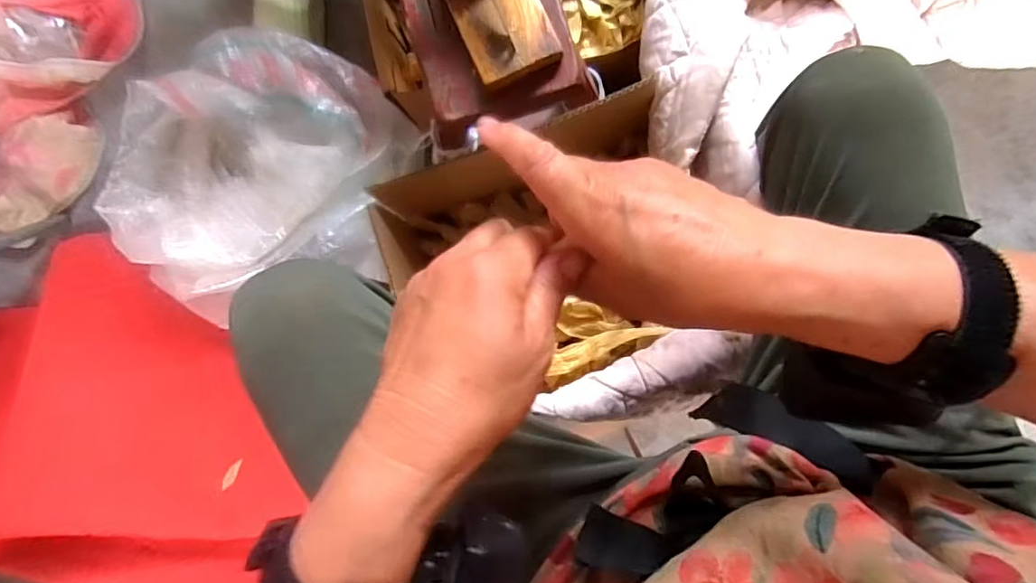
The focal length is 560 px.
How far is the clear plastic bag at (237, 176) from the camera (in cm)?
79.8
